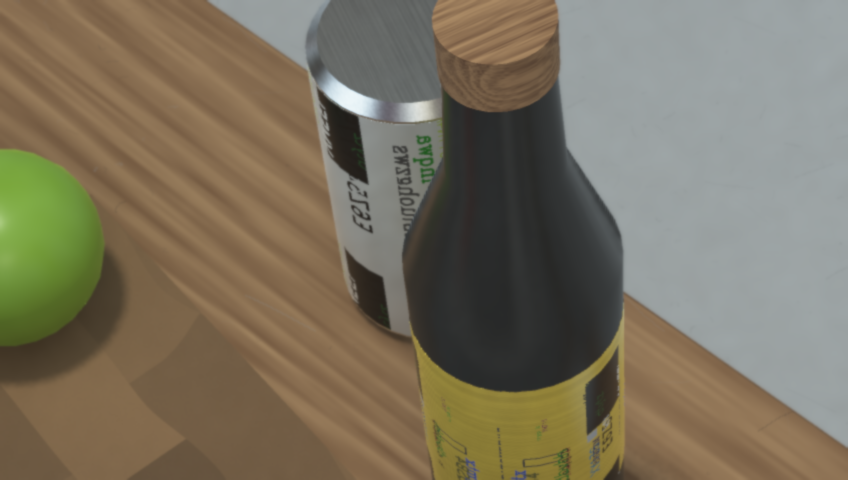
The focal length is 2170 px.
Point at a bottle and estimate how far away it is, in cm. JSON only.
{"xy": [513, 265], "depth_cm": 55.6}
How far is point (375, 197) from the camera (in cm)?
67.9
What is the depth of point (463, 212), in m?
0.553
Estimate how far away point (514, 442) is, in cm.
60.9
